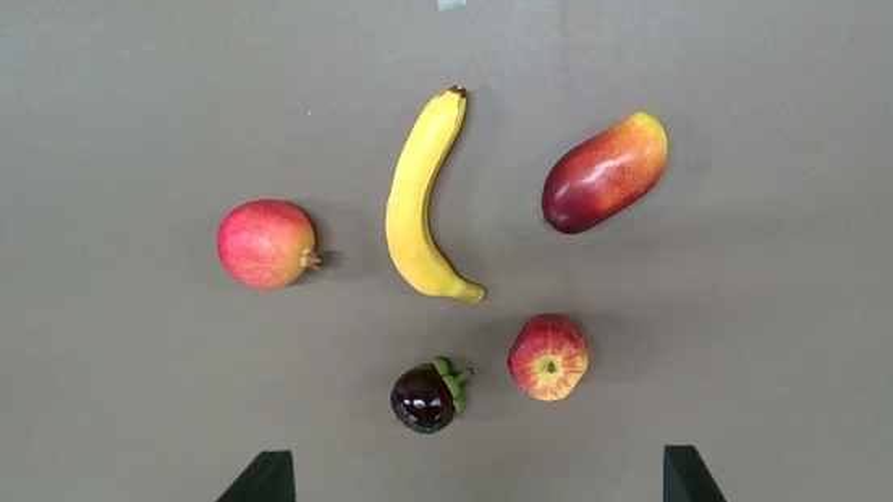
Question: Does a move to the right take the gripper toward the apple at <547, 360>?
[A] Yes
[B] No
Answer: A

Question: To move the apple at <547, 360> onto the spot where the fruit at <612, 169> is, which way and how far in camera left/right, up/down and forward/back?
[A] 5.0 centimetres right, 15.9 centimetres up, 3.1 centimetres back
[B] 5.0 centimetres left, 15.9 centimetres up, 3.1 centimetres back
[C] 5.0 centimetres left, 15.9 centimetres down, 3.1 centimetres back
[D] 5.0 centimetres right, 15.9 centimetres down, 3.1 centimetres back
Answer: A

